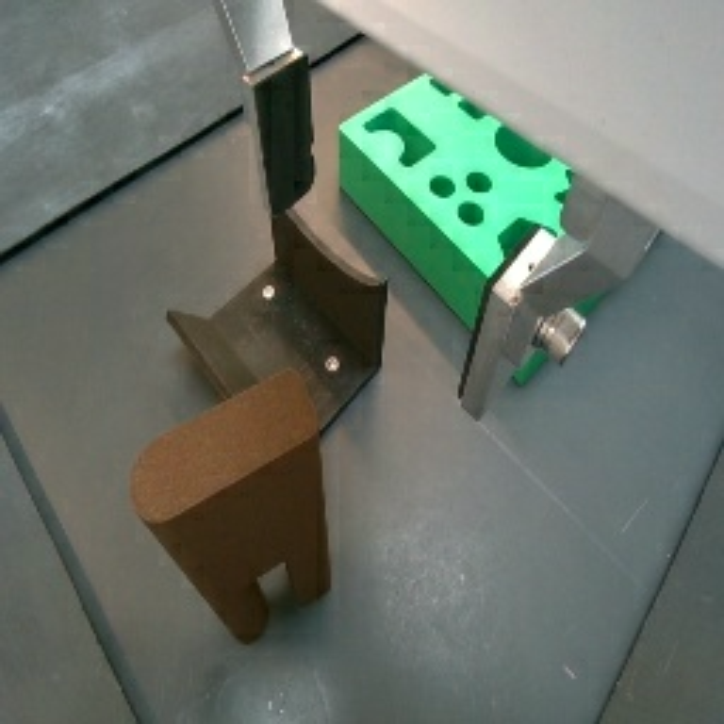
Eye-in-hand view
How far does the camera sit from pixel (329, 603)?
26.9 centimetres
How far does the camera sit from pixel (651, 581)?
27.8 centimetres
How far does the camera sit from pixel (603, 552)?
28.5 centimetres
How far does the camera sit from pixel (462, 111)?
41.1 centimetres
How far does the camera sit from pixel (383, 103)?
41.5 centimetres
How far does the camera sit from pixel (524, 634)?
26.3 centimetres
